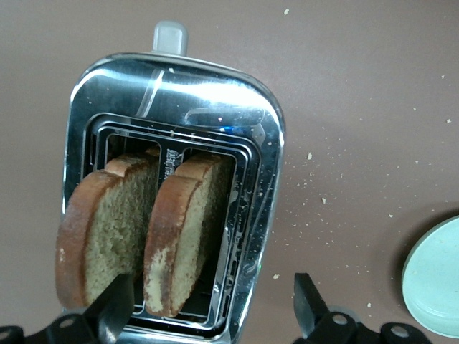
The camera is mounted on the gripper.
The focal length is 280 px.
the toaster left-right relation to gripper:
left
axial distance tip to the mint-green plate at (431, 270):
9 inches
the toaster distance from viewpoint:
7 inches
Aim at the slice at (188, 213) image vertical direction:
up
tool-frame up/down offset to the toaster:
up: 4 inches
the slice at (188, 213) camera depth:
6 inches
